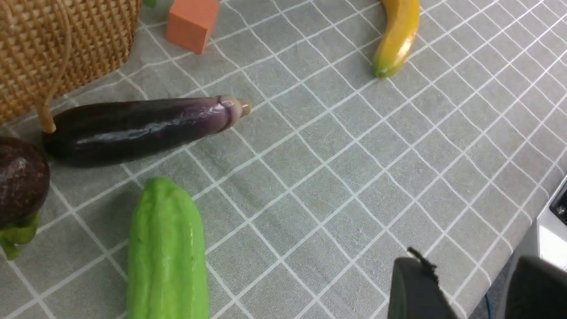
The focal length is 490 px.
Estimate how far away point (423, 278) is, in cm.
10.0
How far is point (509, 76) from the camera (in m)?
0.606
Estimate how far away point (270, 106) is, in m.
0.450
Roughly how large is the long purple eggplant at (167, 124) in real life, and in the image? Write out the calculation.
Real size ≈ 16.8 cm
Opposite edges: (42, 142), (247, 113)
Apparent size = √((247 − 42)² + (142 − 113)²) = 207 px
